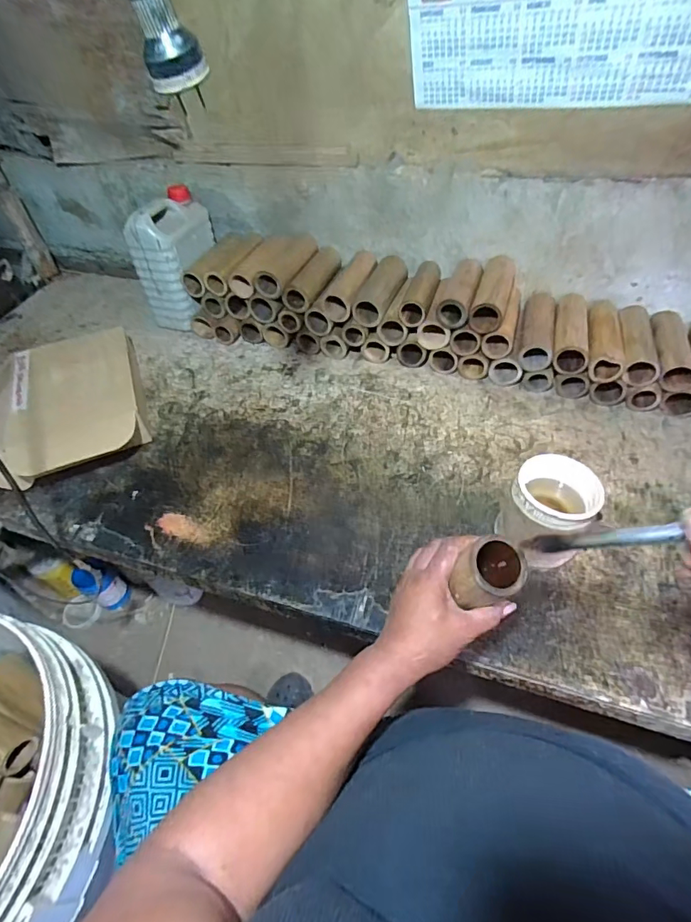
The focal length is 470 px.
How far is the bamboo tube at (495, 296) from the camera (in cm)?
82.3
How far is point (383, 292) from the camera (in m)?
0.854
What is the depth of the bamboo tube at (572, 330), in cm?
83.5
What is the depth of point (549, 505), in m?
0.547
